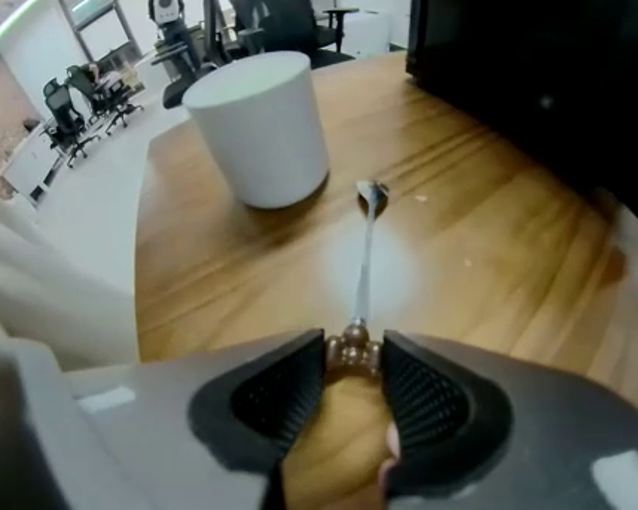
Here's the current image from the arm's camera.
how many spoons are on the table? just one
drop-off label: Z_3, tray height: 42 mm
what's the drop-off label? Z_3
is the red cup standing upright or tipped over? the cup is white, not red
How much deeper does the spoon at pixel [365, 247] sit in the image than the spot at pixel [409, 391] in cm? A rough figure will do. 6 centimetres
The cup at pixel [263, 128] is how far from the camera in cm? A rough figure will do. 11 centimetres
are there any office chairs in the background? Yes, there are office chairs in the background.
